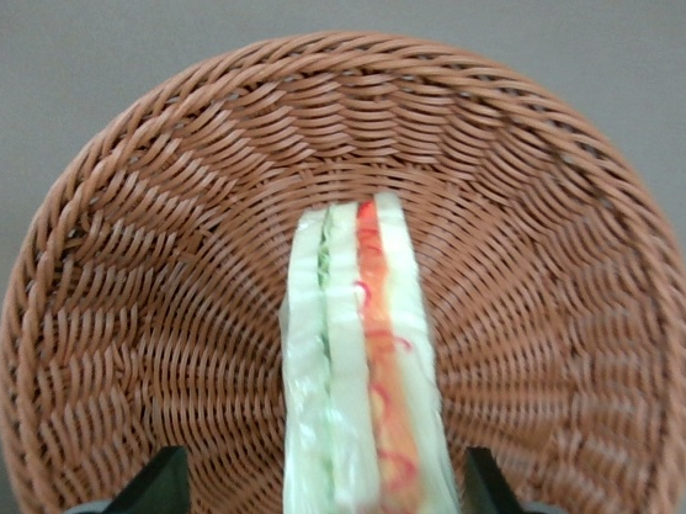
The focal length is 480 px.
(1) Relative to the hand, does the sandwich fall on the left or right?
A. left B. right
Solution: B
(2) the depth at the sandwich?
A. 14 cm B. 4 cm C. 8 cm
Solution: A
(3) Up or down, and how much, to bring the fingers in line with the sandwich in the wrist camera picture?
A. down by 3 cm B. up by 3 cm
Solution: B
